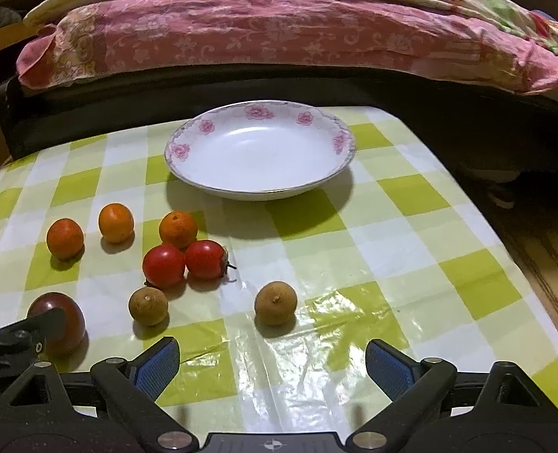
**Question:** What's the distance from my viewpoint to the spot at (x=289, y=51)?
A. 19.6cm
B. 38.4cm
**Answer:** B.

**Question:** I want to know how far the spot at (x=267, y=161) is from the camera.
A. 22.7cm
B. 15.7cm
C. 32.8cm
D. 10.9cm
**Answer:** C.

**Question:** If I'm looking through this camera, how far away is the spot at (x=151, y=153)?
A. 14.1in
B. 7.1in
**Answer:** A.

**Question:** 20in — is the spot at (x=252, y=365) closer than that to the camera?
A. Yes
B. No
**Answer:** A.

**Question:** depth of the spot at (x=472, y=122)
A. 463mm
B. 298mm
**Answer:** A.

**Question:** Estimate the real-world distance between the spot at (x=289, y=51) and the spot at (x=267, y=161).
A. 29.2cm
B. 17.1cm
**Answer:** B.

